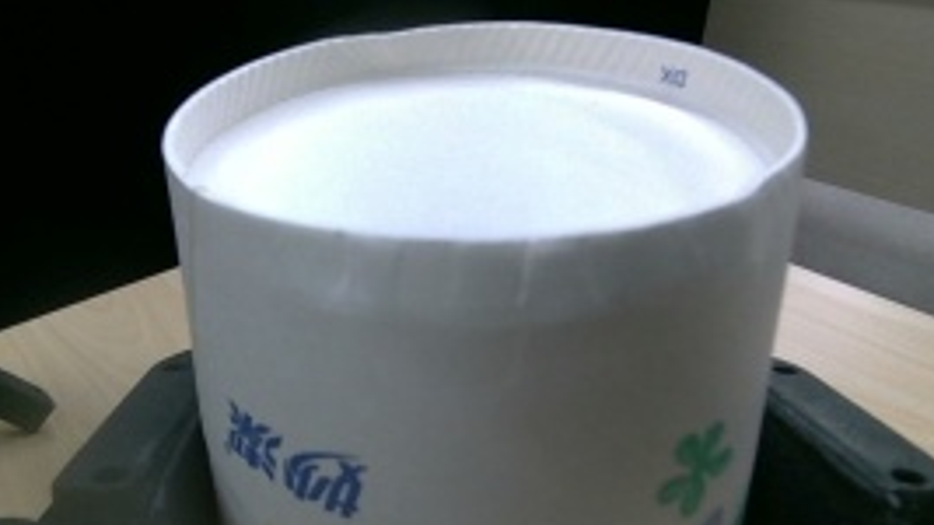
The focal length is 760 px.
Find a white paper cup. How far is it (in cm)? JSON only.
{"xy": [487, 201], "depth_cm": 6.4}
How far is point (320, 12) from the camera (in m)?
0.912
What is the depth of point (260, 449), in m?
0.066
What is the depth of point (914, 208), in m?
1.450
